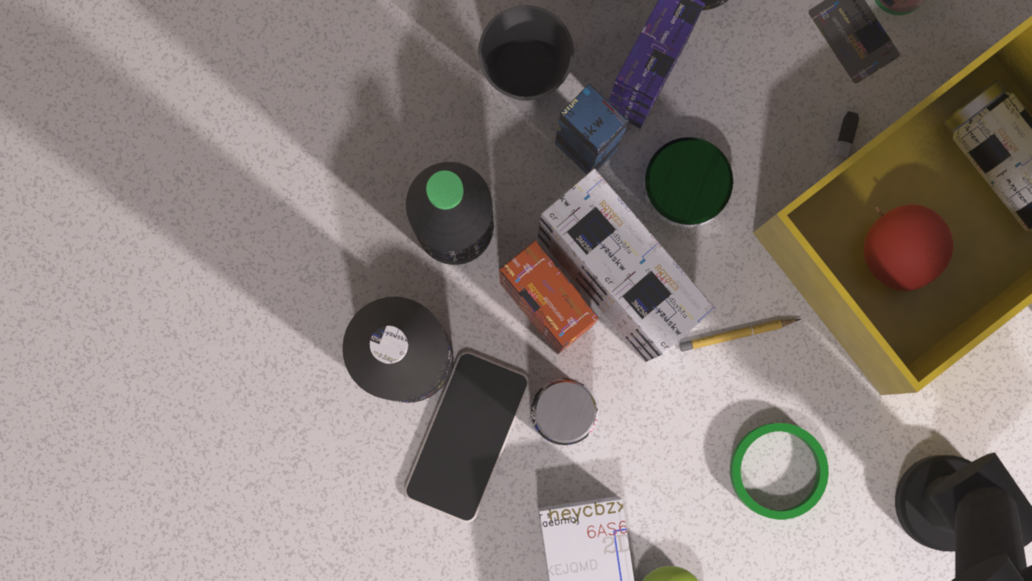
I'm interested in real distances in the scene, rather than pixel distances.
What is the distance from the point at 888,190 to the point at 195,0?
0.702 m

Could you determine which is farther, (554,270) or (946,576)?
(946,576)

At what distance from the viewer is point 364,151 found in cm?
189.2

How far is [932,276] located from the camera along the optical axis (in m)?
1.820

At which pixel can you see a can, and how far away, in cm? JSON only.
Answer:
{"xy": [688, 182], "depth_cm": 185.6}

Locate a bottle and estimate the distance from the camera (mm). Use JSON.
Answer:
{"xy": [397, 350], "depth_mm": 1568}

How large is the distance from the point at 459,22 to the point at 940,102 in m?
0.476

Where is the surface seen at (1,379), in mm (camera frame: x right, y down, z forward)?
(-498, 86, 1876)

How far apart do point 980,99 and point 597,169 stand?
36.8 centimetres

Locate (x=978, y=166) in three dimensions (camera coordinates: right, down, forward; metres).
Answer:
(0.441, -0.118, 1.850)

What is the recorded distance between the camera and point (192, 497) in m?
1.869

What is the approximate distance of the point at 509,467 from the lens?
1872 mm

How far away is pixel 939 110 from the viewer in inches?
74.57

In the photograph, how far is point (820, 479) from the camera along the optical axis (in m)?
1.848

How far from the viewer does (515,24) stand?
1.855 m

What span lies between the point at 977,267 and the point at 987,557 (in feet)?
1.786

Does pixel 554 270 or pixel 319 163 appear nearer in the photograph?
pixel 554 270

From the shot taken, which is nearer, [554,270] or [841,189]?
[554,270]

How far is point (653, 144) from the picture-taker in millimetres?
1894
